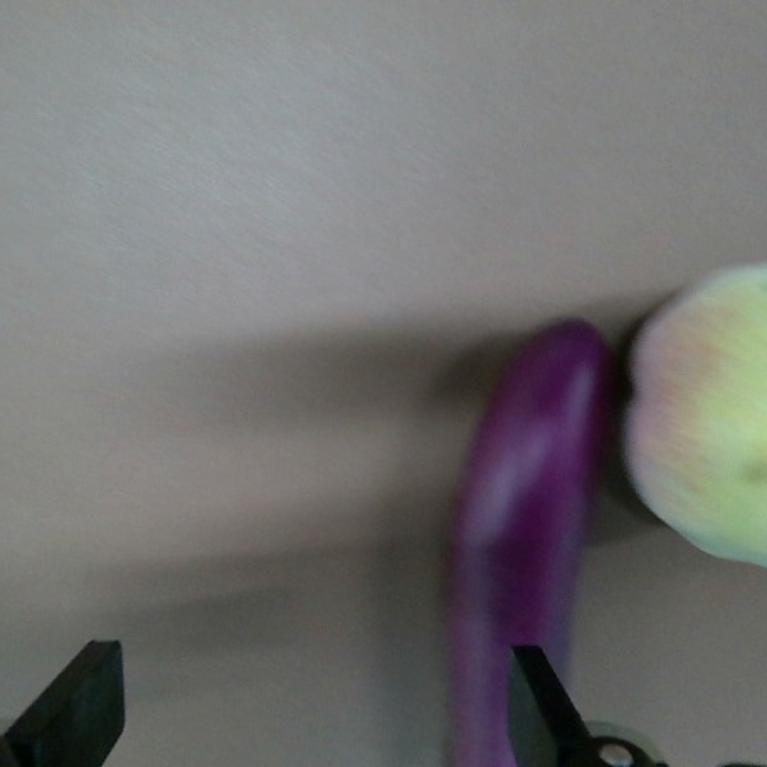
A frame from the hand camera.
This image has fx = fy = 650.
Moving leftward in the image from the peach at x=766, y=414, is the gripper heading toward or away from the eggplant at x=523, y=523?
Toward
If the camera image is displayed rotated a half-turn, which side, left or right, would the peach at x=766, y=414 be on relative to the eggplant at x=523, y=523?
Left
